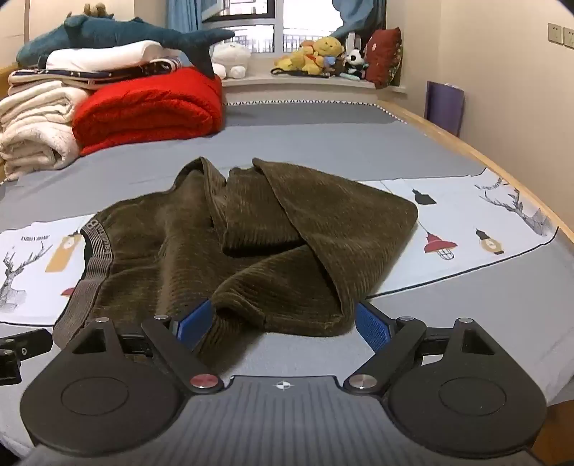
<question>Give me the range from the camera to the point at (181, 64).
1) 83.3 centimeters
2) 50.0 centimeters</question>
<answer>1</answer>
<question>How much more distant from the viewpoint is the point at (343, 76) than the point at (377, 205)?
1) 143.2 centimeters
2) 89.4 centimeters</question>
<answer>2</answer>
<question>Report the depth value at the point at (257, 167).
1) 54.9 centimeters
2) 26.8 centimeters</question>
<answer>1</answer>
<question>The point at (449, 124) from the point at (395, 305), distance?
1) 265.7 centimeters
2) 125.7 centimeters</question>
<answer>2</answer>
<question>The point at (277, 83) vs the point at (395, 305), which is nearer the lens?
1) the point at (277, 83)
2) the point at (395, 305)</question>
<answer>2</answer>
